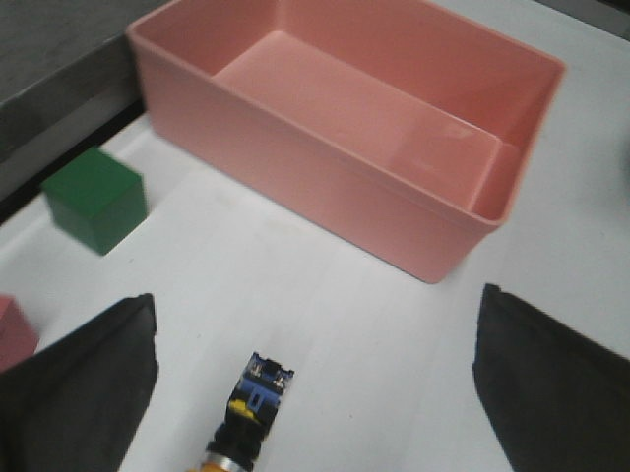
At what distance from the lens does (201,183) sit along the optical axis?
1.378ft

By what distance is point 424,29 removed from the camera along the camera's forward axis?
0.50 metres

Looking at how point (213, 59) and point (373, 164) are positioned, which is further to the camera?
point (213, 59)

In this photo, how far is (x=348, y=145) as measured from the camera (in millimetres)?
478

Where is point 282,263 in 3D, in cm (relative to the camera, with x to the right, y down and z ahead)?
(-2.7, 3.9, 38.5)

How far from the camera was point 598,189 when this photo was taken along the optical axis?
505mm

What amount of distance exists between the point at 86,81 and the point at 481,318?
357 mm

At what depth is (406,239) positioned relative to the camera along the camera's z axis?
0.36m

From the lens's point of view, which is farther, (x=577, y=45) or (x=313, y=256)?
(x=577, y=45)

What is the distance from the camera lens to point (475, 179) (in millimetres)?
479

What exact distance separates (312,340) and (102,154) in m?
0.21

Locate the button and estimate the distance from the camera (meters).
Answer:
(252, 409), 0.279 meters

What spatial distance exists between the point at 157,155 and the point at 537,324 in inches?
15.60

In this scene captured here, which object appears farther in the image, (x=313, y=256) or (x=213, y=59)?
(x=213, y=59)

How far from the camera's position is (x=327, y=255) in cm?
39.5

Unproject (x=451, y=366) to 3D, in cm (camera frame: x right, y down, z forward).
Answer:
(9.9, 11.1, 35.5)

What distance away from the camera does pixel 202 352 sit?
0.33m

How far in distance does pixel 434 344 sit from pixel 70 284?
269 mm
